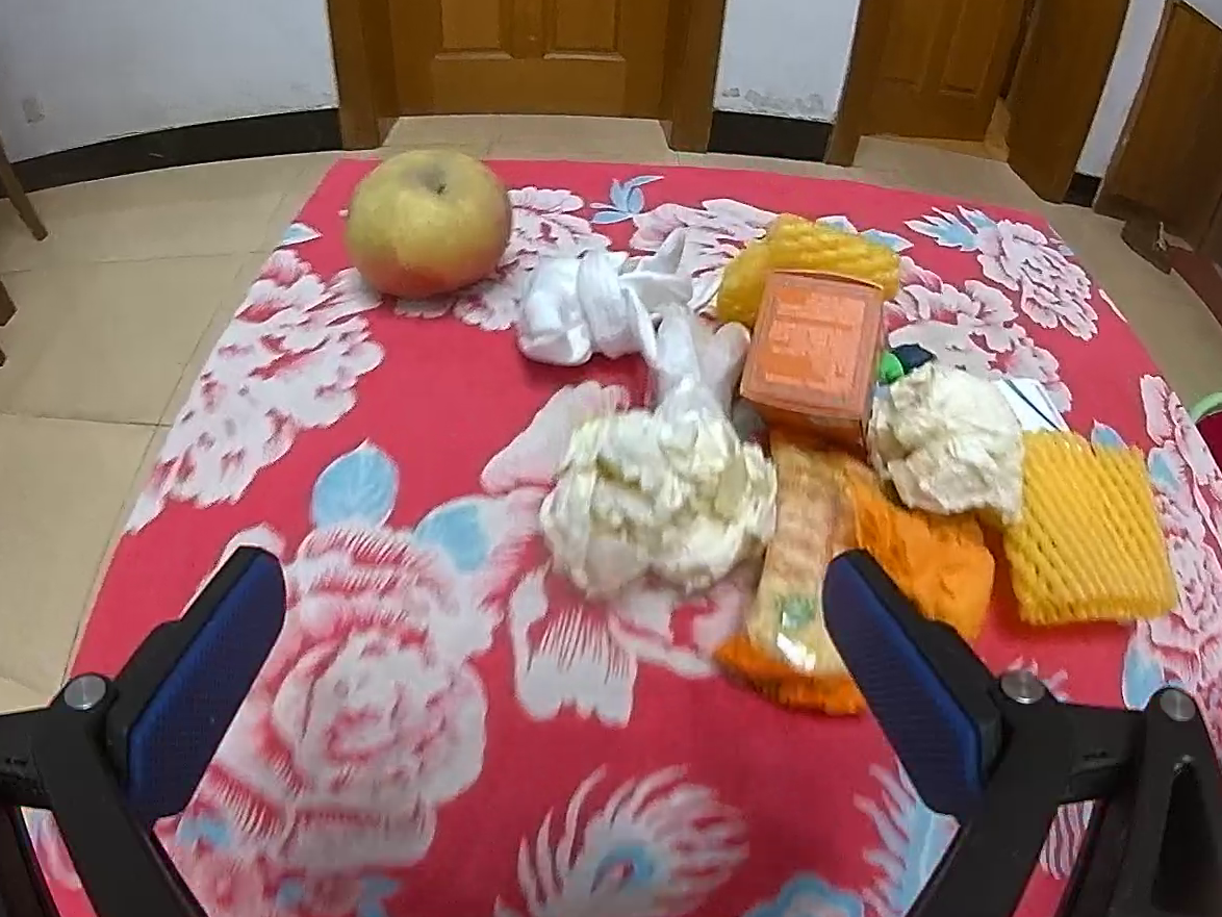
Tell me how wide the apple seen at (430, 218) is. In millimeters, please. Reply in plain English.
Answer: The true width of the apple seen at (430, 218) is 74 mm.
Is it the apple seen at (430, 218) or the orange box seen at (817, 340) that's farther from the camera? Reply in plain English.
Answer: From the camera's viewpoint, the farther of the apple seen at (430, 218) and the orange box seen at (817, 340) is the apple.
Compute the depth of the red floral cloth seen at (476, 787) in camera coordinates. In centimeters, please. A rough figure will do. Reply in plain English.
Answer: The z-distance from the camera to the red floral cloth seen at (476, 787) is 15 cm.
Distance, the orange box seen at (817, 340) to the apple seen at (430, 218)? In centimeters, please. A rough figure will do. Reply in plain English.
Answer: The vector from the orange box seen at (817, 340) to the apple seen at (430, 218) has a length of 16 cm.
